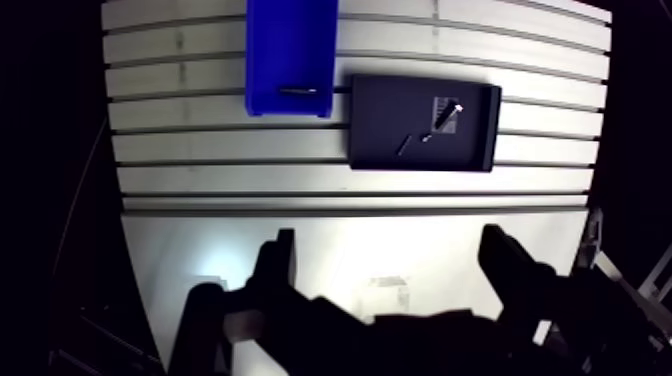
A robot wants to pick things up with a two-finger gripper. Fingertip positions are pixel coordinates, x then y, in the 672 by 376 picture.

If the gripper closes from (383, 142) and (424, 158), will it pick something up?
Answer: No

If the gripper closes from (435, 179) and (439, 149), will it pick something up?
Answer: Yes

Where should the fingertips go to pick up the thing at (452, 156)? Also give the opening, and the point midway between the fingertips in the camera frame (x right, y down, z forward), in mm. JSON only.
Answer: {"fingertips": [[422, 126], [431, 175]], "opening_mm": 75, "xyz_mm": [150, -58, 529]}

